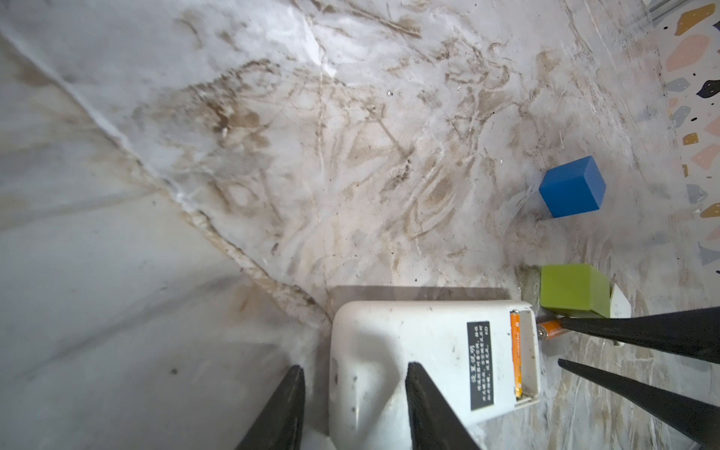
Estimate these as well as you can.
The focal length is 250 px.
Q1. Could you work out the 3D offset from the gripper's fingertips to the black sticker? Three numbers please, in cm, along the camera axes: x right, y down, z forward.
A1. 6.3, -0.7, 3.3

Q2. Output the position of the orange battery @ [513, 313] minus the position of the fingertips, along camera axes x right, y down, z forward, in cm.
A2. 9.3, -0.9, 5.2

